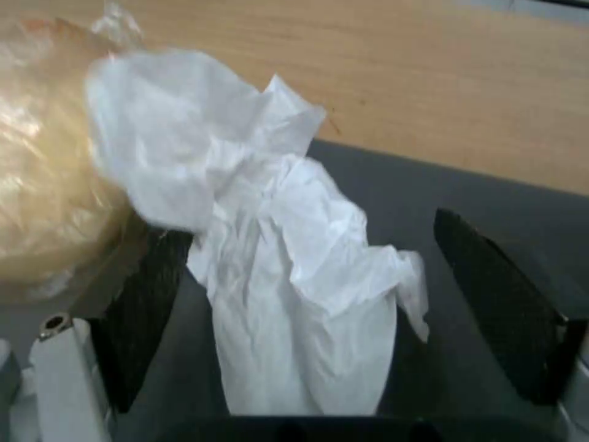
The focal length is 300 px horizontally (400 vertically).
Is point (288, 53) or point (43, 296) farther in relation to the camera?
point (288, 53)

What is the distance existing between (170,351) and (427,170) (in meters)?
0.15

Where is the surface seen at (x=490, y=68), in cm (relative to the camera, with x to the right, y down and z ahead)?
(17.3, -10.0, 26.1)

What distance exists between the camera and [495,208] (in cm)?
16.5

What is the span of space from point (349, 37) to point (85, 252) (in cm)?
23.5

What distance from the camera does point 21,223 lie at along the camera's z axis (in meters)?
0.10

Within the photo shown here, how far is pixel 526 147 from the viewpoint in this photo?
0.658 ft

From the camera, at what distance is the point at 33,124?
98mm

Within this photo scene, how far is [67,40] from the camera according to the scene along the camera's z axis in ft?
0.36

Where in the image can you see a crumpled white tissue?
(294, 258)

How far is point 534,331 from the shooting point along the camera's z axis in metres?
0.08

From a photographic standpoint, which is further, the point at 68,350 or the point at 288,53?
the point at 288,53

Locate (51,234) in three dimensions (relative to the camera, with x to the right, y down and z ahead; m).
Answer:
(-0.086, 0.004, 0.105)

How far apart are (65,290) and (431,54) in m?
0.29

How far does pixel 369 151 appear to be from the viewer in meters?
0.18

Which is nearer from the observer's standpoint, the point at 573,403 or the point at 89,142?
the point at 573,403

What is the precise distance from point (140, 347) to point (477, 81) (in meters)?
0.28

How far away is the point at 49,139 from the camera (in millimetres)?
100
